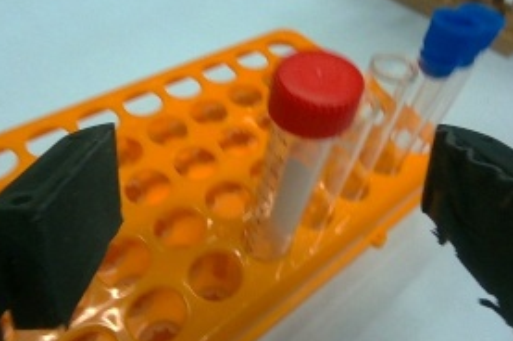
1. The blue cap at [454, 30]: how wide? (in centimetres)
Approximately 1.4cm.
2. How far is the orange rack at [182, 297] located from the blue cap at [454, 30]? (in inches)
Best guess: 4.8in.
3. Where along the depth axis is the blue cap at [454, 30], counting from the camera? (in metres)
Around 0.126m.
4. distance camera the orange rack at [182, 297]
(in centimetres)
It's about 12.8cm away.
